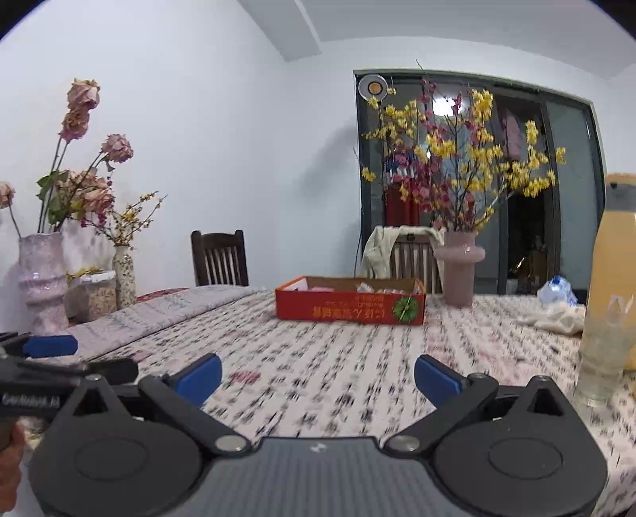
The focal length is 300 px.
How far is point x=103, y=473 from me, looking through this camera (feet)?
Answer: 0.1
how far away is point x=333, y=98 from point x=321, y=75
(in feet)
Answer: 0.8
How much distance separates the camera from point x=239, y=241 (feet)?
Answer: 4.8
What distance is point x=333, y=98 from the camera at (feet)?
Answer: 6.5
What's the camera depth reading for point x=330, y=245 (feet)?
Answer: 7.0
